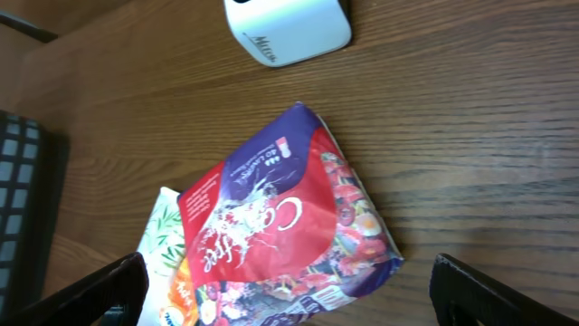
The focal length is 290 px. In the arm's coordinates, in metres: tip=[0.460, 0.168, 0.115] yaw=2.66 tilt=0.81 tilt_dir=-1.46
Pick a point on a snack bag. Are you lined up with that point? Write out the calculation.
Snack bag: at (292, 252)
Where the gripper would land if it went straight down: (346, 254)
Error right in the image ≈ -0.029 m
Error up in the image ≈ 0.001 m
Image right, in the arm's axes = (cos(yaw), sin(yaw)) = (cos(2.66), sin(2.66)) = (-0.886, 0.463)
Image up, in the arm's axes = (-sin(yaw), cos(yaw)) = (-0.463, -0.886)
Move = error right × image right + error up × image up = -0.029 × (-0.886, 0.463) + 0.001 × (-0.463, -0.886) = (0.025, -0.014) m
New position = tip + move = (0.460, 0.168) + (0.025, -0.014) = (0.485, 0.154) m
Length of the move = √(0.025² + (-0.014)²) = 0.029 m
Lined up (within 0.02 m)? 0.029 ≥ 0.02, so no
